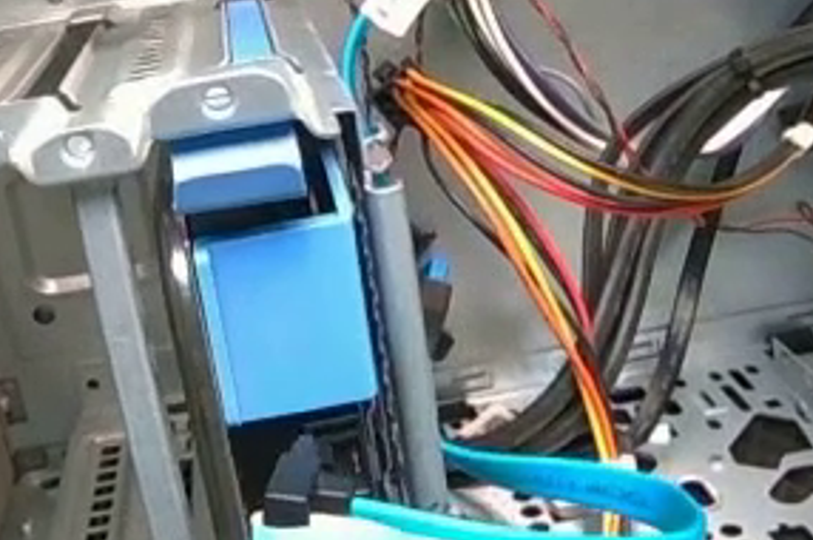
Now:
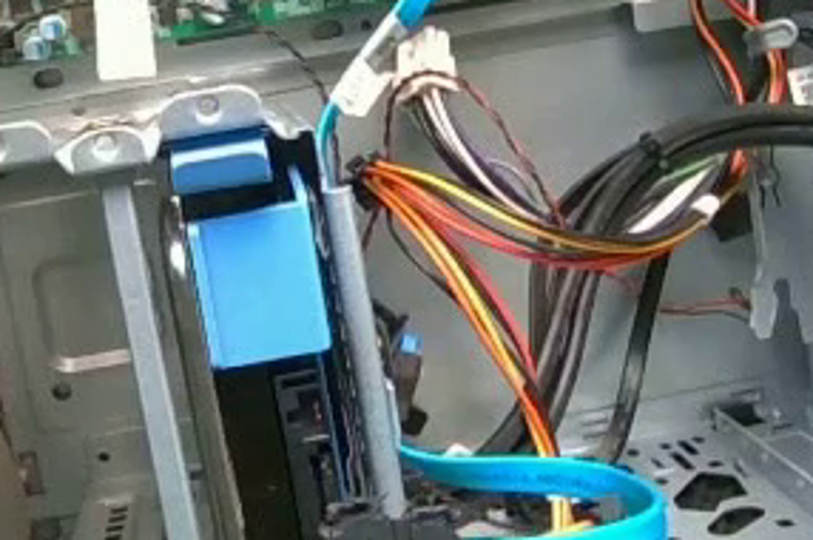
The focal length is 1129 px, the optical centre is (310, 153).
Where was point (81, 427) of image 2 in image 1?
[66, 353]
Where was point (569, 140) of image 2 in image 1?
[629, 26]
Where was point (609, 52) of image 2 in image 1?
out of view
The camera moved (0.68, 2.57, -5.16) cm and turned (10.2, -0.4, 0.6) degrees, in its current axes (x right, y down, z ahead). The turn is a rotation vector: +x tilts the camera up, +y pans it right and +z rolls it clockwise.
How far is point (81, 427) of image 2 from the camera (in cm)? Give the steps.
Same point in image 1: (66, 353)
Lens distortion: small
Without the rotation = (66, 353) rotated by (-10.2, 0.4, -0.6) degrees = (66, 572)
Shift in y = 572 - 427 = 145 px
Pixels from centre = 572 - 153 = 419 px
Depth = (focal length * move down - pixels from centre * move ahead) / shift = (1129 * 2.57 - 419 * (-5.16)) / 145 = (2901.53 - (-2162.04)) / 145 = 5063.57 / 145 = 34.9 cm
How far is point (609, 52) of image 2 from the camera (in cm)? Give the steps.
Same point in image 1: out of view, so can't triangulate
Estimated depth: about 35.6 cm
